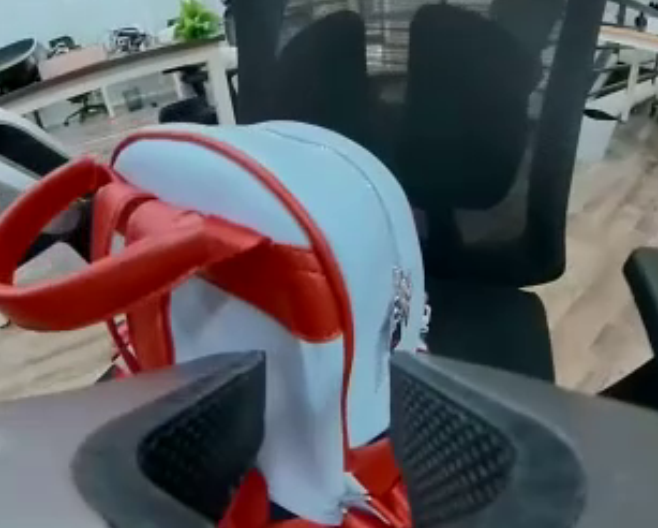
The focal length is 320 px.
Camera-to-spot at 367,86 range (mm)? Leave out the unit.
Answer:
349
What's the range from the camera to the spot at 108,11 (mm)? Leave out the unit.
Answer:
2954
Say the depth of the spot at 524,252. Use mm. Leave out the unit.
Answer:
389
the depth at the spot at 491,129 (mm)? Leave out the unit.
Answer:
317
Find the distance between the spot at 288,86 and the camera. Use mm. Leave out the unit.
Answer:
391
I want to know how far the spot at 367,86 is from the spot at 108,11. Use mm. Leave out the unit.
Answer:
5017
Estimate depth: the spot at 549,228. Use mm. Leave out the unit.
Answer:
356
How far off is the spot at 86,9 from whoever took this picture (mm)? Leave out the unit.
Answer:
2792
